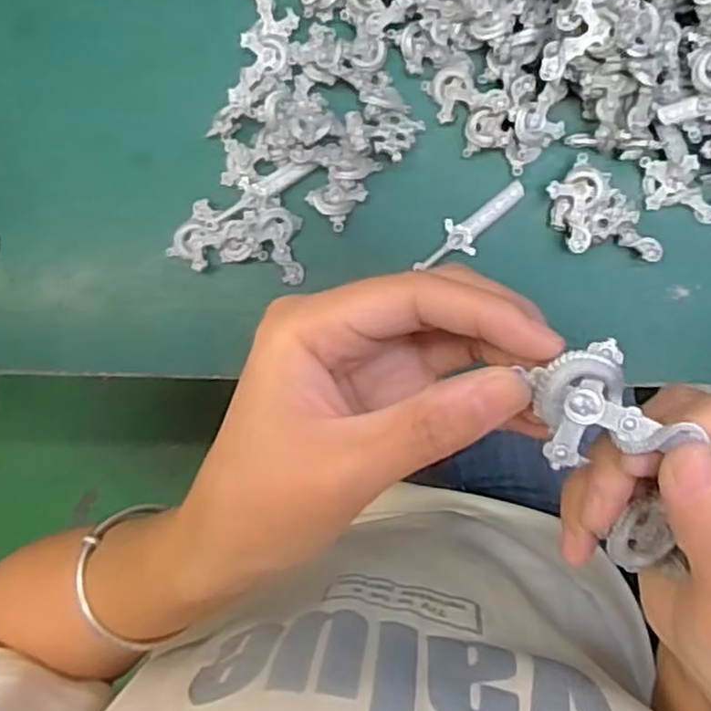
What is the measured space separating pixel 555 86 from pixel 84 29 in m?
0.281

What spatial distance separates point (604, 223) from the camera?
39.1cm

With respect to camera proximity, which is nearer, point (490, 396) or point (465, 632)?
point (490, 396)

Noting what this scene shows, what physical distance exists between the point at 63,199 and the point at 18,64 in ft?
0.285

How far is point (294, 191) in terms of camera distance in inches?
16.59

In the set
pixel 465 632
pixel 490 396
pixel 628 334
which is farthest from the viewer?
pixel 628 334

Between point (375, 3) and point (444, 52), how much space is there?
0.046 metres

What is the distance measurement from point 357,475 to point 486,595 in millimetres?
173

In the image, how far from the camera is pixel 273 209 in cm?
41.4

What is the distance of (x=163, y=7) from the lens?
432 mm

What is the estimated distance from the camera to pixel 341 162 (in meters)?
0.412

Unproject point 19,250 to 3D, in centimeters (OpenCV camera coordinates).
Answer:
(-20.7, -6.5, 44.5)

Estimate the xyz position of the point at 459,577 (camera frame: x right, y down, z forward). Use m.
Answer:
(0.049, 0.105, 0.342)

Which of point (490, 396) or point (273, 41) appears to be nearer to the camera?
point (490, 396)

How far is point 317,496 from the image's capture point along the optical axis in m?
0.191

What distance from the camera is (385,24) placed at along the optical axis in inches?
15.80

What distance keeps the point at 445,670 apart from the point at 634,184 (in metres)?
0.279

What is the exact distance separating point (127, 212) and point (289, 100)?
122 millimetres

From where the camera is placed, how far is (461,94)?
407 mm

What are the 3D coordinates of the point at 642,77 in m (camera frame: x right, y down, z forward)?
(0.142, -0.138, 0.360)

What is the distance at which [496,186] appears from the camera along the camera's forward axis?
413 millimetres

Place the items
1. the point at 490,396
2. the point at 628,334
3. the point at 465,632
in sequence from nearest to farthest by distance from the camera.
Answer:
the point at 490,396
the point at 465,632
the point at 628,334
